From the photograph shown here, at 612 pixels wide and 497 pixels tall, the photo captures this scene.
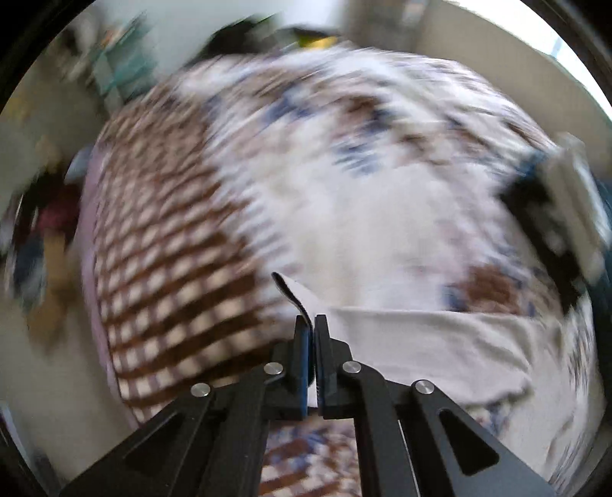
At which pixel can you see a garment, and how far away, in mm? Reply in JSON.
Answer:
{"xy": [421, 344], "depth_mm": 178}

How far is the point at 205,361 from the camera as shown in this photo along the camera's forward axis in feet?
0.52

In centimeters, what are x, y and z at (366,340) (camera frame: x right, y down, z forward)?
(4.7, 6.6, 17.5)

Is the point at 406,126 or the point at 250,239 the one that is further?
the point at 406,126

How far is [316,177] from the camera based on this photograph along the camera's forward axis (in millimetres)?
247

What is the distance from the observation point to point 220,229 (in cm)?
20.9

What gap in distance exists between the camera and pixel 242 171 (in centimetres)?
24.0

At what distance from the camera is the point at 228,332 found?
169 mm

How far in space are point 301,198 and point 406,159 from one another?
171 millimetres

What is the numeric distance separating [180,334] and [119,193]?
0.21 metres

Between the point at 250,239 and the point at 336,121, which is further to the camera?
the point at 336,121

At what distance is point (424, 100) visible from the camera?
39.5cm

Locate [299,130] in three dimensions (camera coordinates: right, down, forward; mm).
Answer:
(-10, -169, 279)

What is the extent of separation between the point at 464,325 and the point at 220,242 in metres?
0.25

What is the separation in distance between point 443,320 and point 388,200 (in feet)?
0.46

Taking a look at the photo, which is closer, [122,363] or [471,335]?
[122,363]

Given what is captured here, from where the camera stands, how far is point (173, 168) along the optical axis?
0.795 feet

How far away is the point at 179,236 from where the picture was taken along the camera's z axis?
20.4 cm
